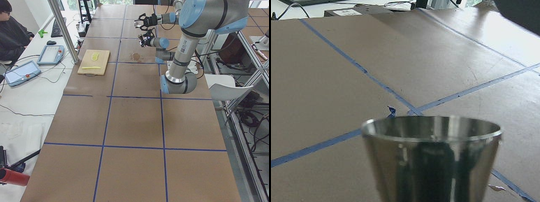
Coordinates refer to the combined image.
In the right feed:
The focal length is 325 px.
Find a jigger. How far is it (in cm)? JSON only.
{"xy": [432, 172], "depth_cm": 18.1}
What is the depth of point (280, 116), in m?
0.437
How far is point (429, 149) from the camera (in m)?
0.177
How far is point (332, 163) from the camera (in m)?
0.382
